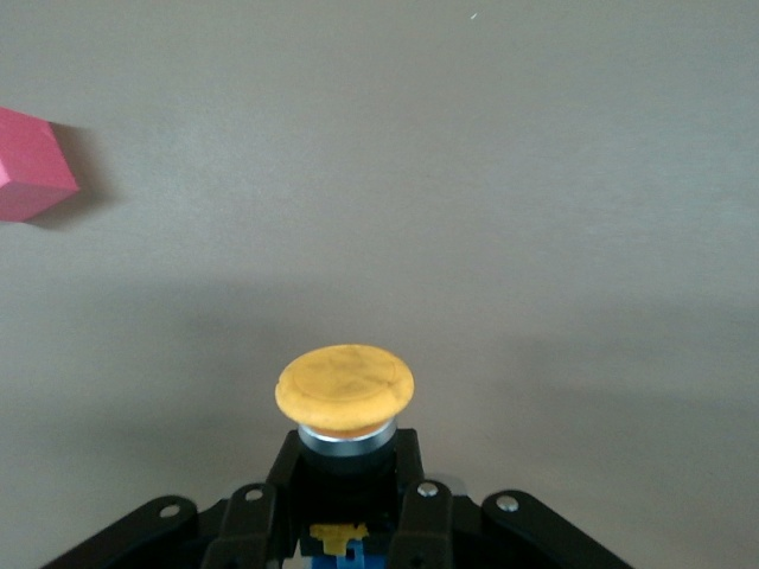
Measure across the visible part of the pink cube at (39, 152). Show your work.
Real size ≈ 6.6 cm
Edges: (39, 119), (39, 212)
Size in the image = 212 - 119 = 93 px
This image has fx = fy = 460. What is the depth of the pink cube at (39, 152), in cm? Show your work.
Depth = focal length * real size / size in the image = 460 * 6.6 / 93 = 32.6 cm
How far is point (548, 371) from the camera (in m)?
0.319
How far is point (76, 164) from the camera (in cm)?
34.2
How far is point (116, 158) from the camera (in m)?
0.338
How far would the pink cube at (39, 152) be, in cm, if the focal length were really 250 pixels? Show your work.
Depth = focal length * real size / size in the image = 250 * 6.6 / 93 = 17.7 cm
